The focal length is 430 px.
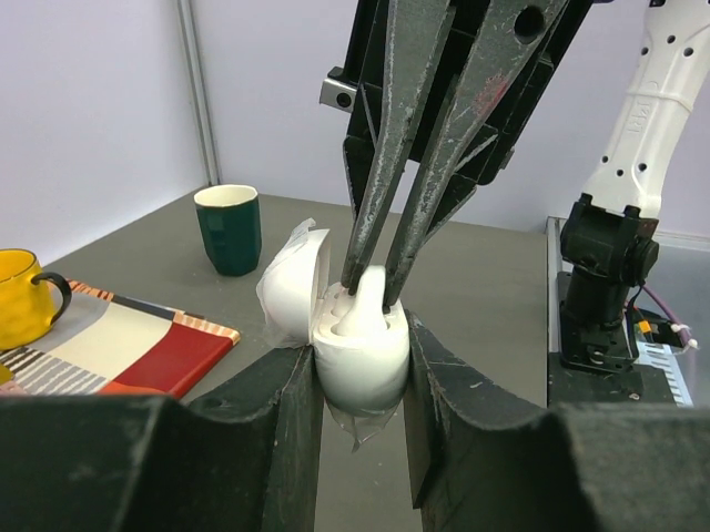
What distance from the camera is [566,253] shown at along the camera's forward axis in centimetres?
47.3

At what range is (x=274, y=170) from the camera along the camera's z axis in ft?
3.087

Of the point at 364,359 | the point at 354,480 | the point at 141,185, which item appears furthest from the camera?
the point at 141,185

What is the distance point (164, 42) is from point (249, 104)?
18.5cm

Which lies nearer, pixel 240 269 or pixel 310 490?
pixel 310 490

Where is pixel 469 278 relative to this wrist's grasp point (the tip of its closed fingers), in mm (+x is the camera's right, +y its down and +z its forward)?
(154, -2, 465)

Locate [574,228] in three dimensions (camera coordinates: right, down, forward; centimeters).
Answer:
(22.8, -4.0, 46.0)

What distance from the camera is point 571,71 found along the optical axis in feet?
2.212

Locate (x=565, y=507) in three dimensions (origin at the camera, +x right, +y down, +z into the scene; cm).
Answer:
(1.4, 1.6, 2.9)

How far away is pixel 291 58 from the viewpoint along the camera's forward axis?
81.1cm

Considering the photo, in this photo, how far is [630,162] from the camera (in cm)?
41.4

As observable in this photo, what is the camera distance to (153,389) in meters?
0.409

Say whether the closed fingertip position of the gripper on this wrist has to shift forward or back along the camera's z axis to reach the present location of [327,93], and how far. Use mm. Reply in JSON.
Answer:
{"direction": "forward", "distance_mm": 22}

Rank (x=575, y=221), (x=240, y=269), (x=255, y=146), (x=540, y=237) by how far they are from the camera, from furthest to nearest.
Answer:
(x=255, y=146), (x=540, y=237), (x=240, y=269), (x=575, y=221)

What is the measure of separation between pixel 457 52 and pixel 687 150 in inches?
29.16

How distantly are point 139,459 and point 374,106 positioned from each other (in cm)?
13.4

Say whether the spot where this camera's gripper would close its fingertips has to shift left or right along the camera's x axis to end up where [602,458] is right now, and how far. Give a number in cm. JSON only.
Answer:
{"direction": "right", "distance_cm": 1.6}

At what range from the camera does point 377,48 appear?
0.471 feet

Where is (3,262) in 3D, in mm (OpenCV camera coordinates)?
(-405, -5, 487)

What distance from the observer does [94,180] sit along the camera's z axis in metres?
0.727

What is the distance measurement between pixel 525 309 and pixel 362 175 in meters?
0.456

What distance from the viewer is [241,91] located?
881 mm

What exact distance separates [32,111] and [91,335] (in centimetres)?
36.5

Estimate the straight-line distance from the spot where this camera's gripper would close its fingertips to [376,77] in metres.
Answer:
0.085

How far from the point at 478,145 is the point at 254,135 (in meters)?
0.856

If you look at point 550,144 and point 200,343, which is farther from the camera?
point 550,144

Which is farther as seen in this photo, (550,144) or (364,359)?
(550,144)
